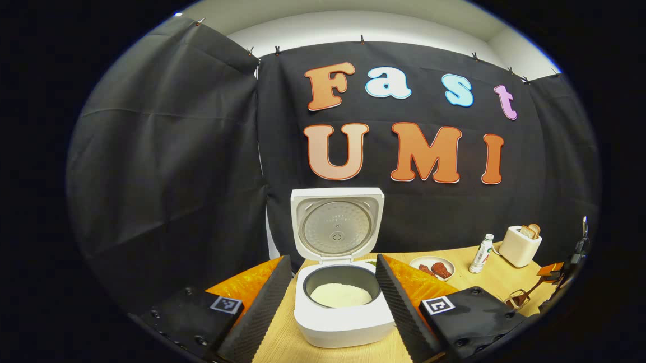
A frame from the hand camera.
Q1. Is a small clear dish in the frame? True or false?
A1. false

